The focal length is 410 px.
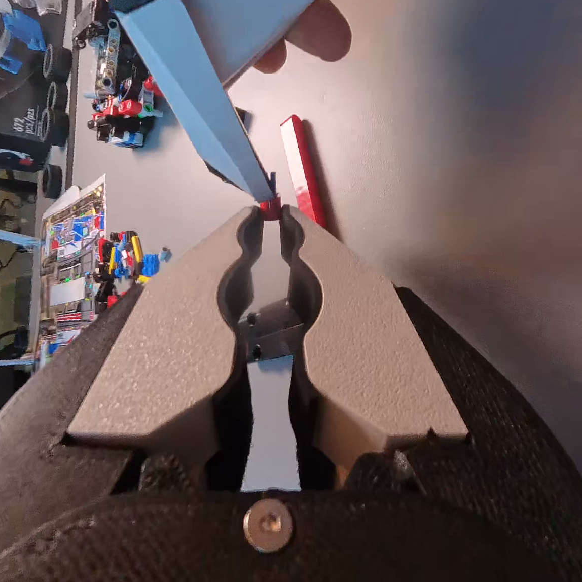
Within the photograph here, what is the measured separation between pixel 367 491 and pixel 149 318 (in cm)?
5.3

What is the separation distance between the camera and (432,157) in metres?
0.139

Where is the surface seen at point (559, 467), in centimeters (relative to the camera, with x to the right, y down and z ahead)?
(4.0, 2.5, 6.6)

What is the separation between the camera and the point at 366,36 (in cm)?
15.6

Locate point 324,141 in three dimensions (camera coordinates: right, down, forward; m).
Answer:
(0.014, -0.067, 0.173)

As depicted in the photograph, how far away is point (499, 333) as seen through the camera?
0.413 ft

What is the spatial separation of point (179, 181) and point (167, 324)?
0.205m

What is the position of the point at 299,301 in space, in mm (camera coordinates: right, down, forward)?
(2, 2, 112)

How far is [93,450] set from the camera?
6.4 cm

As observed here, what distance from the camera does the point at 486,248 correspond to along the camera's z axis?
127mm

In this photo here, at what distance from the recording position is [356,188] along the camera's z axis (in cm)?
16.1

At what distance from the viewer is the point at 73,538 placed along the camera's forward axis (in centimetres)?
5.1

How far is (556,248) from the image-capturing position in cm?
11.4

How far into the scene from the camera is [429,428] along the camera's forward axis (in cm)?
7.0
